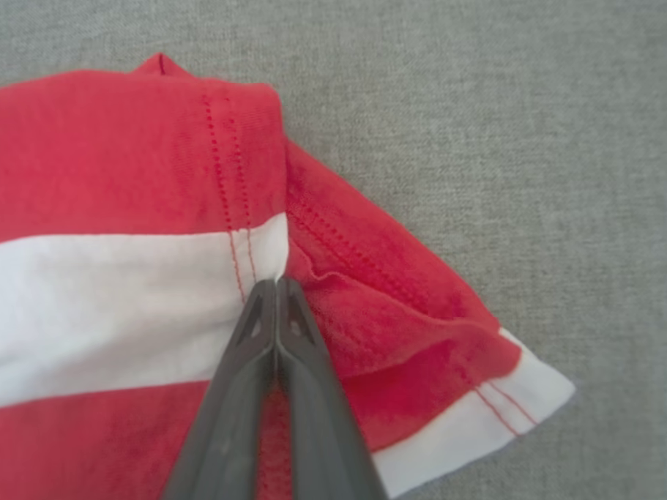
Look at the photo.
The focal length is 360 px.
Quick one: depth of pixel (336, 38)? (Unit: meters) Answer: ~0.117 m.
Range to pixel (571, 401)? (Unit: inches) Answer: ~4.0 in.
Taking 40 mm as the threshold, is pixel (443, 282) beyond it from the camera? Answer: Yes.
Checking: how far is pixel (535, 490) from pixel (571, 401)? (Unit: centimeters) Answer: ~2.7 cm.
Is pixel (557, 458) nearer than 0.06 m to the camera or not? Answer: No.
